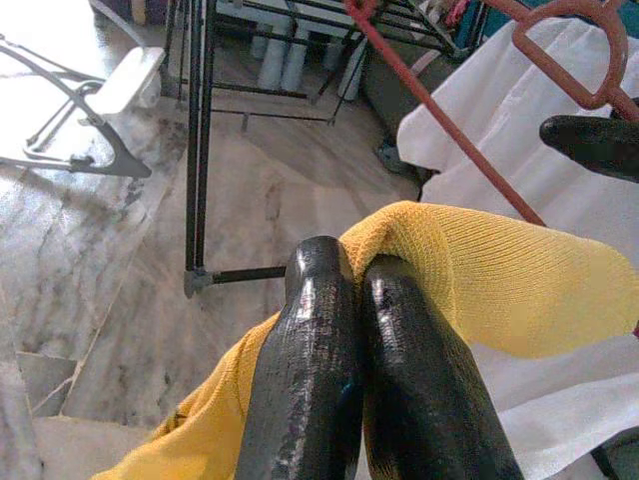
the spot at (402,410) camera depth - 5.7 cm
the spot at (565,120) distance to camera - 22.9 cm
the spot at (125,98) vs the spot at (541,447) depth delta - 53.3 cm
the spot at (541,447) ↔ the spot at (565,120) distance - 30.8 cm
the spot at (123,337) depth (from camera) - 76.7 cm
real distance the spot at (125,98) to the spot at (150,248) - 34.4 cm
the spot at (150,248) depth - 90.5 cm
